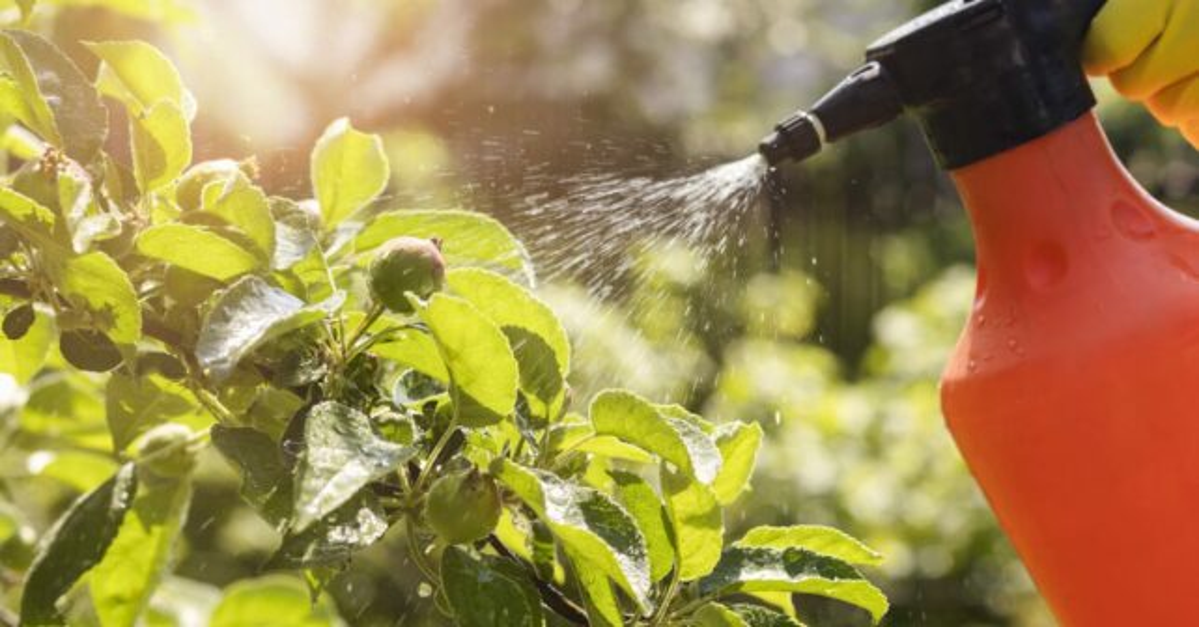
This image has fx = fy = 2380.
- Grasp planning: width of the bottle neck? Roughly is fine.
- Maybe 2 in.
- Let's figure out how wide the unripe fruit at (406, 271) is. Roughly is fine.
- Just about 1 in.
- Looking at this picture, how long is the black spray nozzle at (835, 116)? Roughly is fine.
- close to 2 in
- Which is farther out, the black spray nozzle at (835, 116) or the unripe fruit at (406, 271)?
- It's the black spray nozzle.
